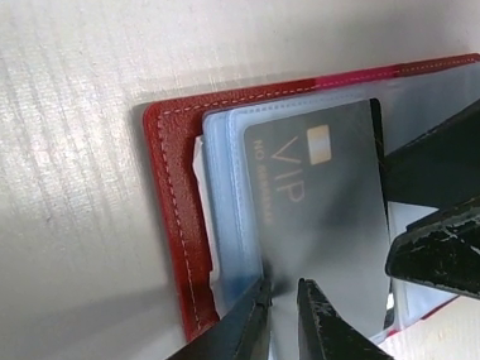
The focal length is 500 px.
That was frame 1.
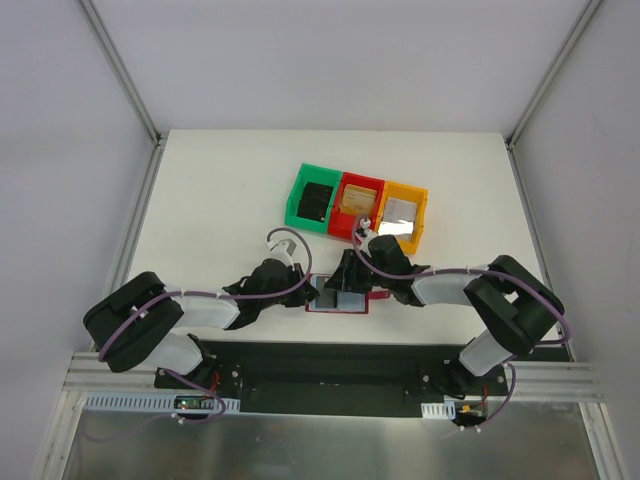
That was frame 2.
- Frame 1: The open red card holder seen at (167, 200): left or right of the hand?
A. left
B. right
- A. left
